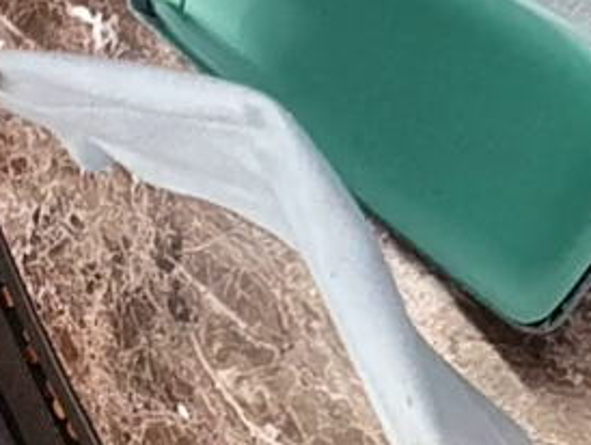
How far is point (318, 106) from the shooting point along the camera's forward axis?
0.199 m

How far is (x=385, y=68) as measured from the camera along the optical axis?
0.621ft

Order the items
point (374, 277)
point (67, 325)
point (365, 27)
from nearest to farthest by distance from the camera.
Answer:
point (374, 277) → point (365, 27) → point (67, 325)

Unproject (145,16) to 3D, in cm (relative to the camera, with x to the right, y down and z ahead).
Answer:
(-4.7, -6.2, 21.9)

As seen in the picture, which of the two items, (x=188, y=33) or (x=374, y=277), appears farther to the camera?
(x=188, y=33)

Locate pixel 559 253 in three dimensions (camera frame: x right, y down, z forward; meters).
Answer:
(0.060, 0.008, 0.162)

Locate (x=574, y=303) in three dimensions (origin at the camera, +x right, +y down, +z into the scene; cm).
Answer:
(6.0, 1.9, 15.2)

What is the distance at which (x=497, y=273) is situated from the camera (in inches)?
6.63

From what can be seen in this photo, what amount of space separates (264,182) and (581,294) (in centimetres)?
7.7

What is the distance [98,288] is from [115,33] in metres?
0.086

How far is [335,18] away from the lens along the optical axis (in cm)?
19.7

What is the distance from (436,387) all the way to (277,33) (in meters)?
0.132

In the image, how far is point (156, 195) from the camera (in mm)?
234

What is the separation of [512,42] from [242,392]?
12.6cm

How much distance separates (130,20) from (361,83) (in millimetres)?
94

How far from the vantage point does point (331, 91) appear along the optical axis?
0.648 feet

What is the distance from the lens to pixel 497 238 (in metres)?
0.173

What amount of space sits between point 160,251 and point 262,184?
0.394 feet

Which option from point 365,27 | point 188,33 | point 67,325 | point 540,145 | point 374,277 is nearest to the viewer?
point 374,277

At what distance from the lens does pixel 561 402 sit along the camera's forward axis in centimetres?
16.9

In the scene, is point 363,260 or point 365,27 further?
point 365,27

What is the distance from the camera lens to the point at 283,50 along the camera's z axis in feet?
0.674

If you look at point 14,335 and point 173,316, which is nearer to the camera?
point 173,316
